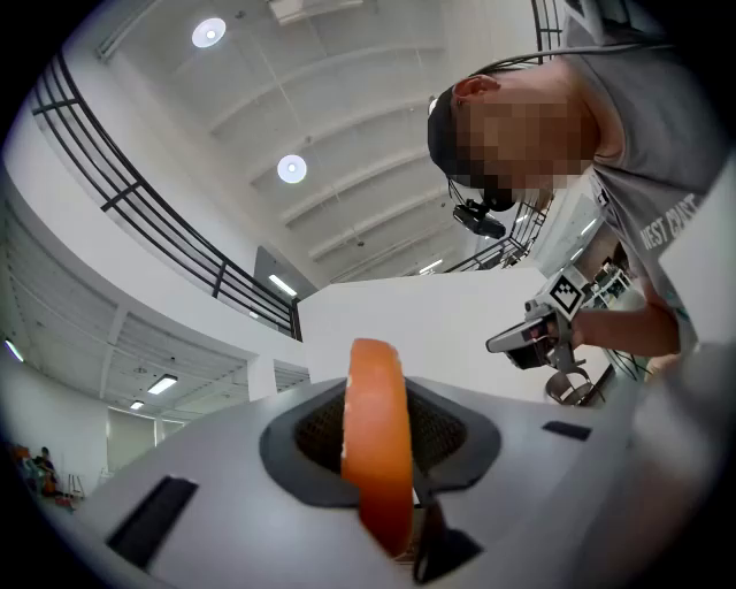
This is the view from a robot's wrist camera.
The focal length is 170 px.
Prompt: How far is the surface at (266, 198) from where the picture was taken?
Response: 3742mm

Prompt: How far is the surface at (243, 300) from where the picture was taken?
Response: 2131mm

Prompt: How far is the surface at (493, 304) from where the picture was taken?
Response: 2124mm

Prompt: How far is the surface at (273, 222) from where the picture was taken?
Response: 3799mm

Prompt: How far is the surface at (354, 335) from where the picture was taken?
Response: 2551mm

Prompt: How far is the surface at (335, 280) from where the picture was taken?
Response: 6502mm

